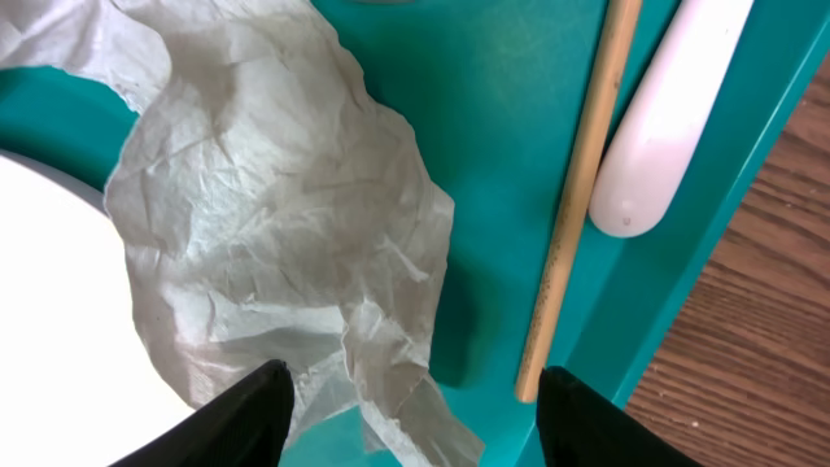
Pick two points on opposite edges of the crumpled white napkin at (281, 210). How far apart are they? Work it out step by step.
Real span ≈ 7.3 cm
Edge pixels: (131, 288), (416, 141)
Apparent span = √((416 - 131)² + (288 - 141)²) = 321 px
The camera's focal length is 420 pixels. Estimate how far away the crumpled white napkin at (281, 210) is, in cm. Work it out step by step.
Distance = focal length · real span / apparent span = 420 · 7.3 / 321 = 9.6 cm
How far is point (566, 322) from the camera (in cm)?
13.9
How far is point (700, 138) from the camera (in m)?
0.114
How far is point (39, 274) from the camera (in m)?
0.137
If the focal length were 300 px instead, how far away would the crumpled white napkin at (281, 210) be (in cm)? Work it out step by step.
Distance = focal length · real span / apparent span = 300 · 7.3 / 321 = 6.8 cm
